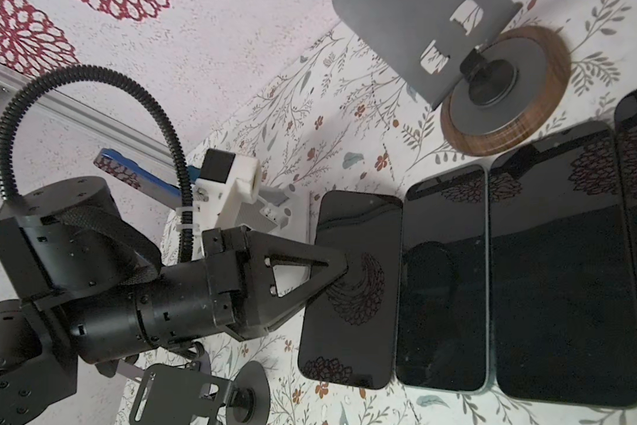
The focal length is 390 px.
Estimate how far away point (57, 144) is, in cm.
80.5
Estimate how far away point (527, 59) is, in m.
0.270
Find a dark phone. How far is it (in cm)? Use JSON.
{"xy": [442, 298], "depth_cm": 27.2}
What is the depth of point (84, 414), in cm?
76.1
